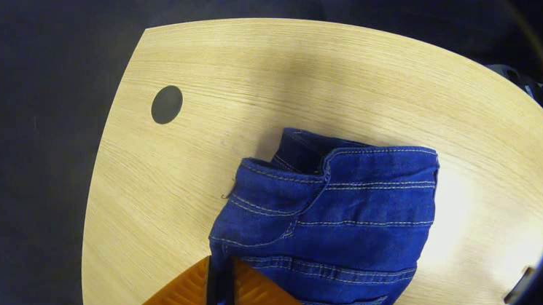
How far does point (399, 94) lie from the point of view of this shot? Tell me briefly.
Close to 168 mm.
Compare the depth of point (338, 142) and point (134, 191); which is closer to the camera? Answer in a sentence.
Point (338, 142) sits closer.
Give me the depth of point (261, 241). Answer in a sentence.
It's roughly 152 mm from the lens.
